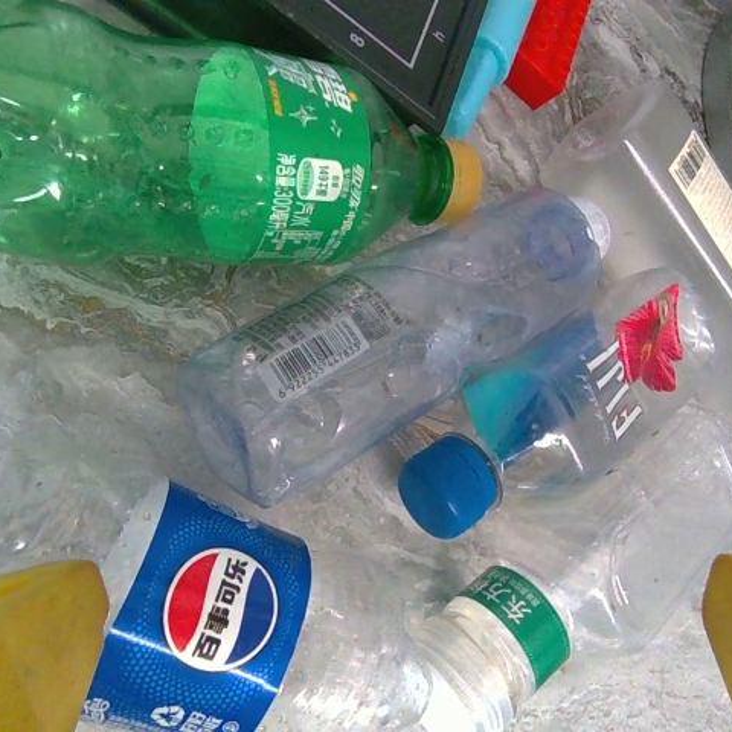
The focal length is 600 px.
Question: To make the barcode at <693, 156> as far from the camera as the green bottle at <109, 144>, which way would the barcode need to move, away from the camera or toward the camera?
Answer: Toward the camera.

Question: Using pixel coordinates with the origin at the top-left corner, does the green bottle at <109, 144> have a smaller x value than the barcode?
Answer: Yes.

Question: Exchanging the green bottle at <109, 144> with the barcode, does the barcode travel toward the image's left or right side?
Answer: Left.

